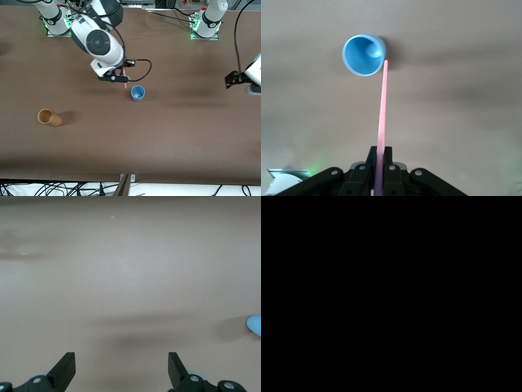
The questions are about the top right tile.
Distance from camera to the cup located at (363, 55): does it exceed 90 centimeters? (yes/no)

No

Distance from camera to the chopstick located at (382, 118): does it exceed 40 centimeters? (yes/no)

No

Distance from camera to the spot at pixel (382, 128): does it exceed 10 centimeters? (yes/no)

Yes

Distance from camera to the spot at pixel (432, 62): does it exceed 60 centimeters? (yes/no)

No

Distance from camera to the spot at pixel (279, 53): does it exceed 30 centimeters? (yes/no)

Yes

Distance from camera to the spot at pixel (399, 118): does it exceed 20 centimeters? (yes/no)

Yes

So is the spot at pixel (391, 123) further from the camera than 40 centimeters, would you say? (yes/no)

Yes

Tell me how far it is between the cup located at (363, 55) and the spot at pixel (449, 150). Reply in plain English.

My estimate is 39.9 centimeters.

